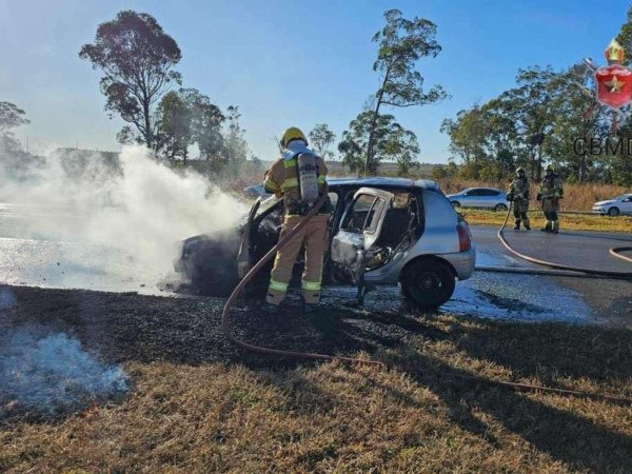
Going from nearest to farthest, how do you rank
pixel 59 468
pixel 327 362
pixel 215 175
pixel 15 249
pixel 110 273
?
pixel 59 468
pixel 327 362
pixel 110 273
pixel 15 249
pixel 215 175

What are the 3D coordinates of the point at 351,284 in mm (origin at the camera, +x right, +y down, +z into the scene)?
(393, 534, 5727)

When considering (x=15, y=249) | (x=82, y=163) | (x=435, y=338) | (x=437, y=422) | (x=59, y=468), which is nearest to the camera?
(x=59, y=468)

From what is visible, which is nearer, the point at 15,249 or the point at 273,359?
the point at 273,359

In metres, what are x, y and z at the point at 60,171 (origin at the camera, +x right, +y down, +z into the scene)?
(-9.82, -2.53, 19.76)

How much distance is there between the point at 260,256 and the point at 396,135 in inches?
1097

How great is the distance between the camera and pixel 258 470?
2484 millimetres

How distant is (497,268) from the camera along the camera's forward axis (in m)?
8.50

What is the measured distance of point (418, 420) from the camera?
299 cm

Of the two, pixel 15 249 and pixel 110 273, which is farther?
pixel 15 249

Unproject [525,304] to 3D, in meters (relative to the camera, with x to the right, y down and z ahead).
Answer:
(2.55, 0.83, 6.28)

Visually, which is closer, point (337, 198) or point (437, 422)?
point (437, 422)

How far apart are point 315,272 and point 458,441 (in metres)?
2.57

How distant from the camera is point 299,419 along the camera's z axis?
9.64ft

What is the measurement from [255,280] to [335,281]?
927mm

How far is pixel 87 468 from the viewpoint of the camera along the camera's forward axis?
2446 millimetres

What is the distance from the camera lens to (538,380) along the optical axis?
3625 millimetres

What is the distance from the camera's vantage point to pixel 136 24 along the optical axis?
1219 inches

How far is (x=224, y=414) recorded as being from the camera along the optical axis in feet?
9.74

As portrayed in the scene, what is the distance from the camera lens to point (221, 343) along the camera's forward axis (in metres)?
4.17

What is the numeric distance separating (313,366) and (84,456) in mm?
1679

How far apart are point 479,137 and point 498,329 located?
140 ft

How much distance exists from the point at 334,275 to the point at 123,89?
29524 mm
